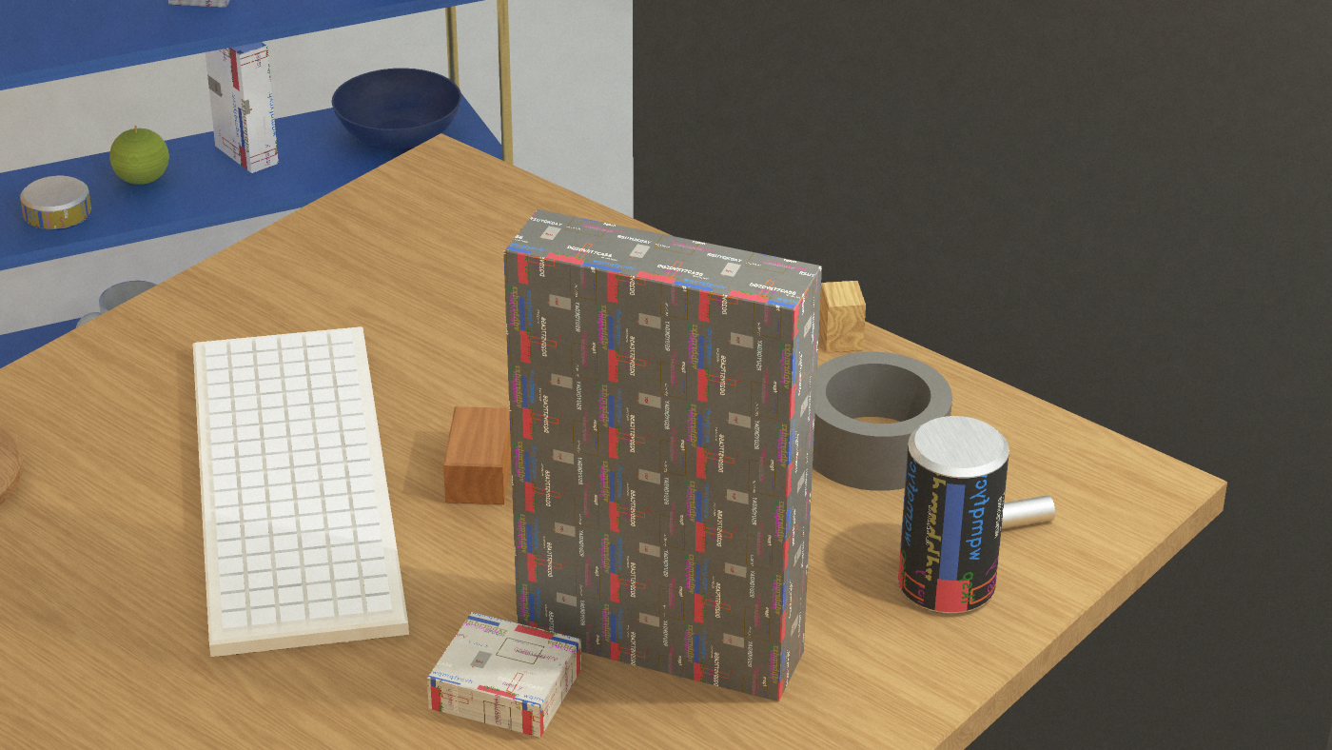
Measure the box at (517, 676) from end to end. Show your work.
Physical size ≈ 8.4 cm
Edge pixels: (441, 657), (568, 690)
Size in pixels = √((568 − 441)² + (690 − 657)²) = 131 px
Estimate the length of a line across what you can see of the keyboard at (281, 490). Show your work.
Physical size ≈ 12.9 cm
Edge pixels: (201, 500), (385, 479)
Size in pixels = √((385 − 201)² + (500 − 479)²) = 185 px
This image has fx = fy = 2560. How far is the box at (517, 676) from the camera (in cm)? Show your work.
Distance = focal length × physical size / size in pixels = 2560 × 8.4 / 131 = 164.2 cm
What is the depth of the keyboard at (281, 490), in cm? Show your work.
Distance = focal length × physical size / size in pixels = 2560 × 12.9 / 185 = 178.5 cm
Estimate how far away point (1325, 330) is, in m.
2.068
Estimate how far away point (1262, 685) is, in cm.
228.3
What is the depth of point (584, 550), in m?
1.636
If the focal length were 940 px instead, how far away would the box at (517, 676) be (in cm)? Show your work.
Distance = focal length × physical size / size in pixels = 940 × 8.4 / 131 = 60.3 cm
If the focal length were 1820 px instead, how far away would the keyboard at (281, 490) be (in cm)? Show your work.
Distance = focal length × physical size / size in pixels = 1820 × 12.9 / 185 = 126.9 cm
